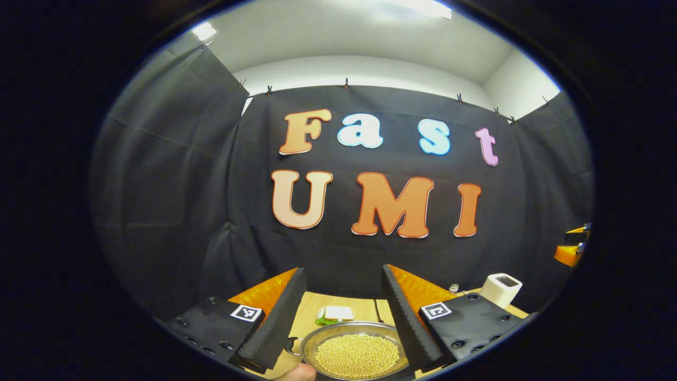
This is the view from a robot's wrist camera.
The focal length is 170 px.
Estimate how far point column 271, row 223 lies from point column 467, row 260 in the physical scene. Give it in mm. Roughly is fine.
994 mm.
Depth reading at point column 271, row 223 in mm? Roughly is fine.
752 mm.
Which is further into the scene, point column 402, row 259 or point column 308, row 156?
Point column 308, row 156.
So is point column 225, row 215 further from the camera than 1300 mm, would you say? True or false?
False.
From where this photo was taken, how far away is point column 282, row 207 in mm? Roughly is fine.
746 mm.
